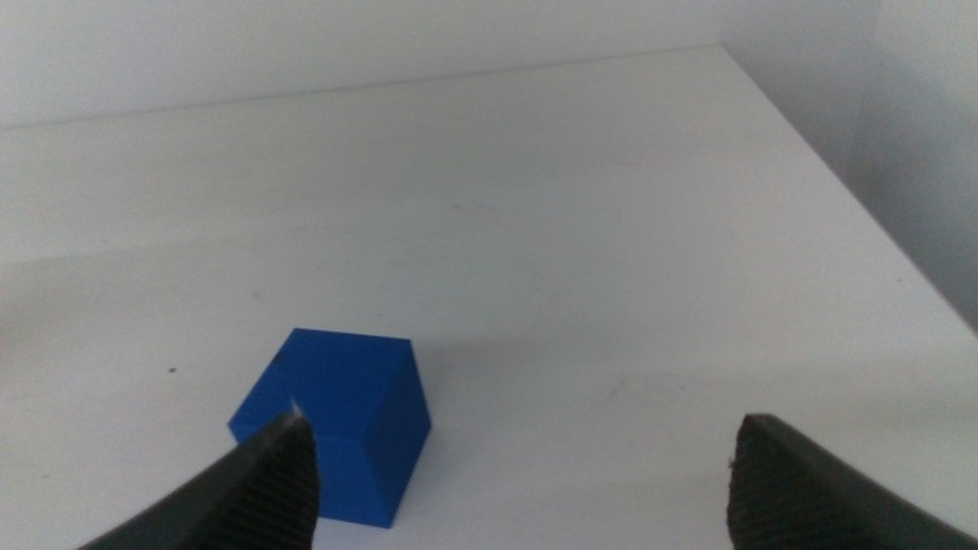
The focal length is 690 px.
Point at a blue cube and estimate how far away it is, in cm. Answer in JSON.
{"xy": [341, 375], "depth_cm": 24.5}
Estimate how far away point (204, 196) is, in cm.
47.3
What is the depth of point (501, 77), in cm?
58.4
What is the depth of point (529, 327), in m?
0.329
